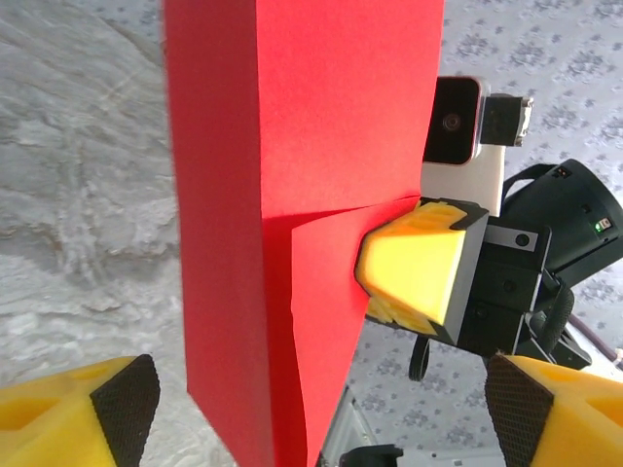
- How far is pixel column 330, row 156 to pixel column 578, row 35? Report lengths in cm.
- 68.2 cm
- At what distance from the camera does pixel column 556, row 311 appear? Report lengths in cm.
- 25.5 cm
- What's the depth of pixel column 578, row 35 in this frame? Report lengths in cm.
- 57.9 cm
- Give the depth of pixel column 470, row 103 relative to the camera. Report lengths in cm.
- 17.6 cm
- I'd like the distance from the camera to pixel column 330, row 156. Report lengths in cm.
- 10.4 cm
